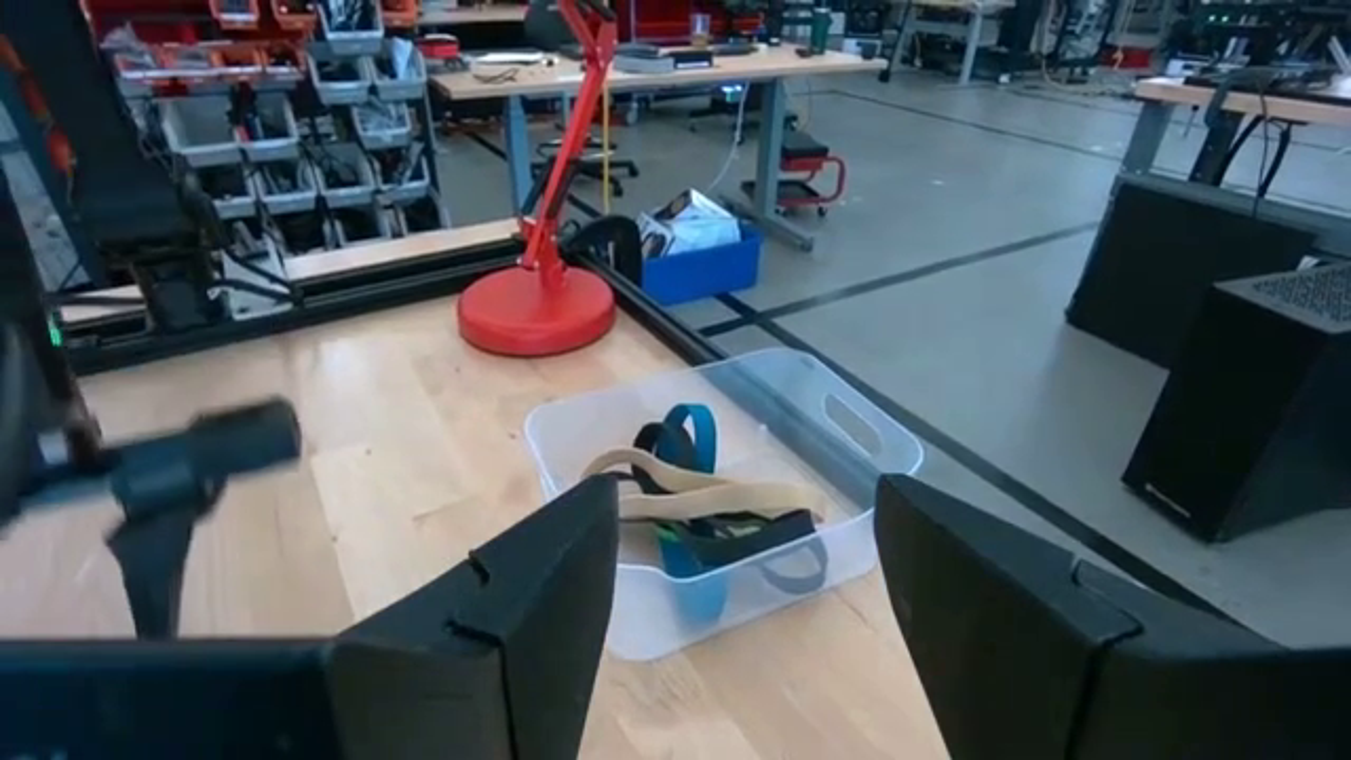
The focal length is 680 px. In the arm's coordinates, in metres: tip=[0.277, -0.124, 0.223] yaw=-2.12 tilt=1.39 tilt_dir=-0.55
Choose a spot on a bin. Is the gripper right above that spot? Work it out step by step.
Bin: pixel (845, 444)
Going straight down, the gripper lands: below the image
Offset right in the image ≈ 0.097 m
Offset up in the image ≈ 0.273 m
Image right, in the arm's axes = (cos(yaw), sin(yaw)) = (cos(-2.12), sin(-2.12)) = (-0.522, -0.853)
Image up, in the arm's axes = (-sin(yaw), cos(yaw)) = (0.853, -0.522)
Move = offset right · image right + offset up · image up = 0.097 · (-0.522, -0.853) + 0.273 · (0.853, -0.522) = (0.182, -0.225) m
Target = tip + move = (0.277, -0.124) + (0.182, -0.225) = (0.459, -0.349) m
Distance to move = √(0.182² + (-0.225)²) = 0.289 m
Lined up (within 0.02 m)? 0.289 ≥ 0.02, so no
